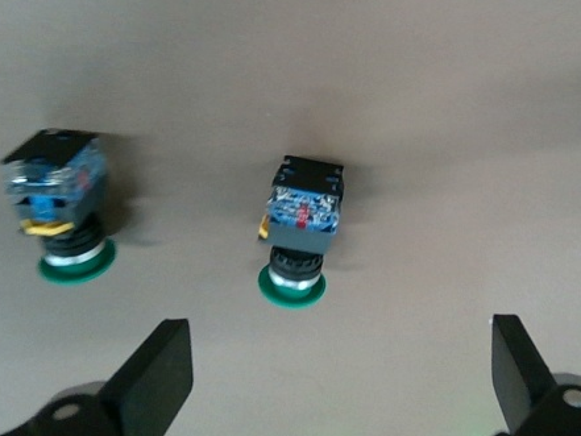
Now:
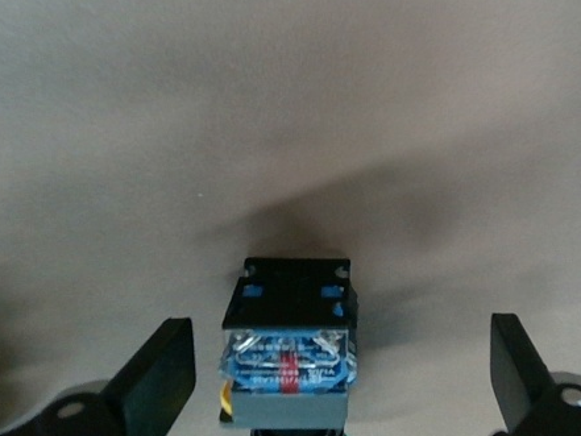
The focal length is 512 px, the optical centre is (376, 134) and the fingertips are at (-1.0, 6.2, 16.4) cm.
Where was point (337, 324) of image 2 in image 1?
[333, 194]
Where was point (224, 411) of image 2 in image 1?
[261, 236]
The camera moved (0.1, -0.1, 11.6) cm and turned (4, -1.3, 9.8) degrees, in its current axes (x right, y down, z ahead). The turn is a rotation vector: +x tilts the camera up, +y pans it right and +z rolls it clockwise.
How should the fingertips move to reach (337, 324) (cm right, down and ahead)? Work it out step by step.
In image 1: (333, 194)
Lens distortion: small
With the camera's turn undone = (333, 194) rotated by (-4, 1.3, -9.8) degrees = (358, 236)
Disparity in y = 236 − 324 = -88 px
Pixels from centre = 236 − 134 = 102 px
Depth = (focal length × move down − pixels from centre × move ahead) / disparity = (512 × (-0.1) − 102 × 11.6) / (-88) = (-51.2 − 1183.2) / (-88) = -1234.4 / (-88) = 14.0 cm
Right of the camera = (x − centre x) × depth / focal length = (337 − 376) × 14.0 / 512 = -1.1 cm
Down from the camera = (y − centre y) × depth / focal length = (324 − 134) × 14.0 / 512 = 5.2 cm
From the fingertips = (right, down, depth) − fingertips = (-1.1, 5.2, 14.0) − (-1.0, 6.2, 16.4) = (-0.1, -1.0, -2.4) cm
Between the fingers? maybe
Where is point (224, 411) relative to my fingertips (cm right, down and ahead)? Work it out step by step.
In image 1: (261, 236)
Lens distortion: small
With the camera's turn undone = (261, 236) rotated by (-4, 1.3, -9.8) degrees = (293, 291)
Disparity in y = 291 − 411 = -120 px
Pixels from centre = 291 − 134 = 157 px
Depth = (focal length × move down − pixels from centre × move ahead) / disparity = (512 × (-0.1) − 157 × 11.6) / (-120) = (-51.2 − 1821.2) / (-120) = -1872.4 / (-120) = 15.6 cm
Right of the camera = (x − centre x) × depth / focal length = (224 − 376) × 15.6 / 512 = -4.6 cm
Down from the camera = (y − centre y) × depth / focal length = (411 − 134) × 15.6 / 512 = 8.4 cm
From the fingertips = (right, down, depth) − fingertips = (-4.6, 8.4, 15.6) − (-1.0, 6.2, 16.4) = (-3.6, 2.2, -0.8) cm
Between the fingers? no
